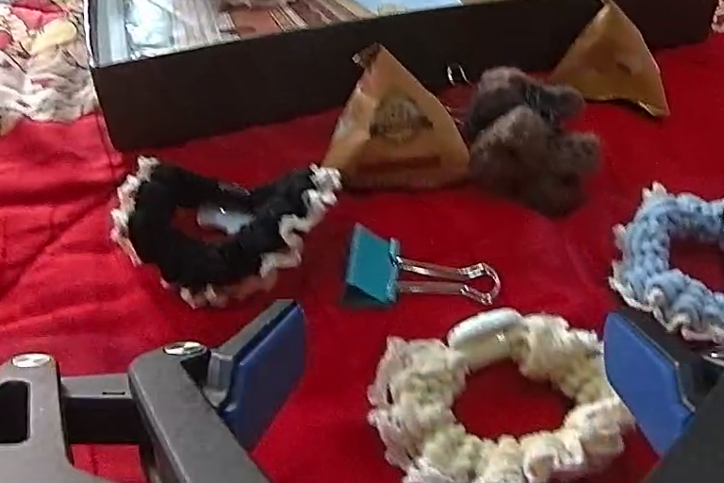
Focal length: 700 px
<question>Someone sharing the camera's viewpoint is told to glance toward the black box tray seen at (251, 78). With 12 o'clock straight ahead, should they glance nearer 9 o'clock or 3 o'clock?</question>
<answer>9 o'clock</answer>
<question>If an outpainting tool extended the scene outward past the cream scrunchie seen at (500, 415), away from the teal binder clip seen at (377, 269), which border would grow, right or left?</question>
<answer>right</answer>
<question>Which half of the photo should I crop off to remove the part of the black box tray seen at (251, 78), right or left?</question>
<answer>left</answer>
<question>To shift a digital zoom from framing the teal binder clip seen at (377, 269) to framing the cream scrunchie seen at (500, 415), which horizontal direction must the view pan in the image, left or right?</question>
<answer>right</answer>
